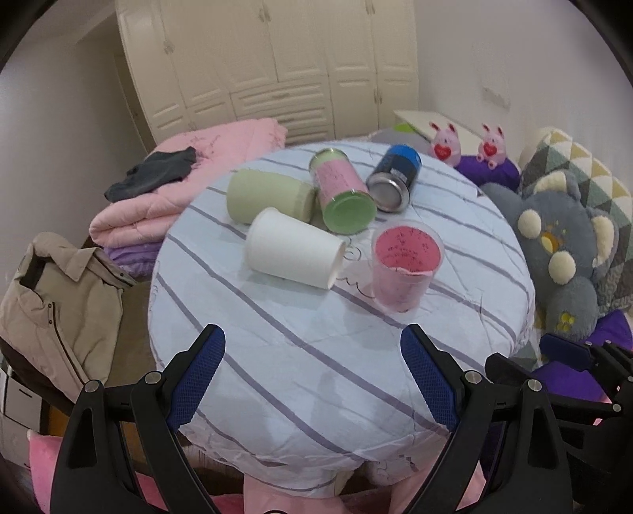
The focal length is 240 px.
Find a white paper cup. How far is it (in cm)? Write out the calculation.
Location: (284, 247)
Edge pixels: (282, 277), (305, 223)
Span in pixels = √((305 − 282)² + (277 − 223)²) = 59 px
Physical span ≈ 5.7 cm
Depth = focal length × physical span / span in pixels = 240 × 5.7 / 59 = 23.2 cm
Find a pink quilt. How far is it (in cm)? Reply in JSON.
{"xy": [143, 218], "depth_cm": 82.6}
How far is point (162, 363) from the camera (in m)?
0.207
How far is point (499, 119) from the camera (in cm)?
84.8
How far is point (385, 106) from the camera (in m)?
1.674
